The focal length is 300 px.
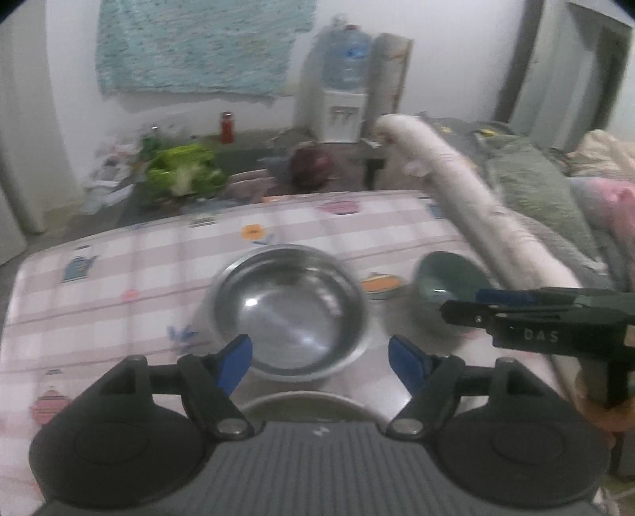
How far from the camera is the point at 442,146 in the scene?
24.08 inches

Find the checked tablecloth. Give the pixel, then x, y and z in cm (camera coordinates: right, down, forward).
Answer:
[118, 278], at (-28.3, 1.0, 34.6)

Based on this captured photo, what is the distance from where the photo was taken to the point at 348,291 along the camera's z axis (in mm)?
335

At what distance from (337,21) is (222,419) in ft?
6.655

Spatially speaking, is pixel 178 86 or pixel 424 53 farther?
pixel 424 53

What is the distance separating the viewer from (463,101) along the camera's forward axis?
6.430 feet

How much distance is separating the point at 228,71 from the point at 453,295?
1.873 metres

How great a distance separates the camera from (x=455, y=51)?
1.612 metres

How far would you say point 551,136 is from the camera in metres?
2.064

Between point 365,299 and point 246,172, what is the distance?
1.618ft

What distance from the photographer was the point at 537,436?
1.78 inches

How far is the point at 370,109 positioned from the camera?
1813mm

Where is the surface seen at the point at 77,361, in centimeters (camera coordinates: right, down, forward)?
(-29.2, 10.9, 25.4)

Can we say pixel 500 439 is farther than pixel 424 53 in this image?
No

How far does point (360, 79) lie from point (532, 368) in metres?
1.839

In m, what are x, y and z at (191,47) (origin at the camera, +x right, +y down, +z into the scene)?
(-0.782, -1.364, 1.292)

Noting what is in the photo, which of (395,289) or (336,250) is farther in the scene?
(336,250)

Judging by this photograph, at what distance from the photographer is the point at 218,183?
0.579 m
